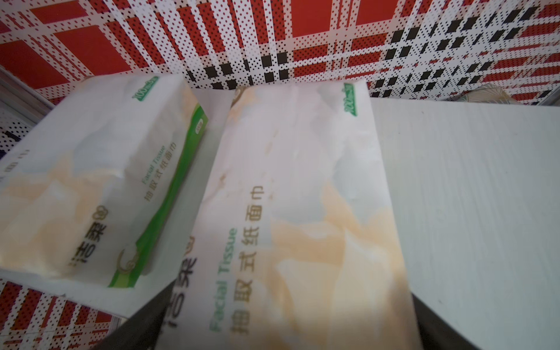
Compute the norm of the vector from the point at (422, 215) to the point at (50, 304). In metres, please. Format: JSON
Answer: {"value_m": 0.604}
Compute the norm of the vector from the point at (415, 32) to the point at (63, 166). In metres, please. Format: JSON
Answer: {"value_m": 0.528}
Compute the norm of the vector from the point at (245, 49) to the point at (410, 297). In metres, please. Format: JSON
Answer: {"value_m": 0.401}
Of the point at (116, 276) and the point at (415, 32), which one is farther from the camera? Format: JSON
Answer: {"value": "point at (415, 32)"}
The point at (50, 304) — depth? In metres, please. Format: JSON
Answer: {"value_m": 0.362}
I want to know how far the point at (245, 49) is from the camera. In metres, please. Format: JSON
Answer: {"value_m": 0.358}
